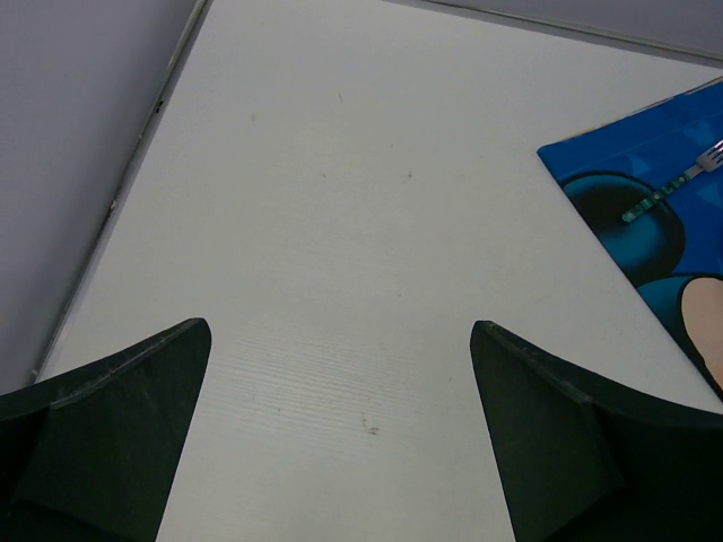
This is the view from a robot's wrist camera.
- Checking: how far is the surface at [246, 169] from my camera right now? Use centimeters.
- About 47.7 centimeters.
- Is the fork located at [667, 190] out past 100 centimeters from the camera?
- No.
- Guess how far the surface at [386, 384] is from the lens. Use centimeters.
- Around 40.0 centimeters.
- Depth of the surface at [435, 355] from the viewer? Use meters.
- About 0.415 meters.
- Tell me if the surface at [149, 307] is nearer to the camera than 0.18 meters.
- No.
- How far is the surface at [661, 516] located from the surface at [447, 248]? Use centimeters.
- Looks like 40.7 centimeters.
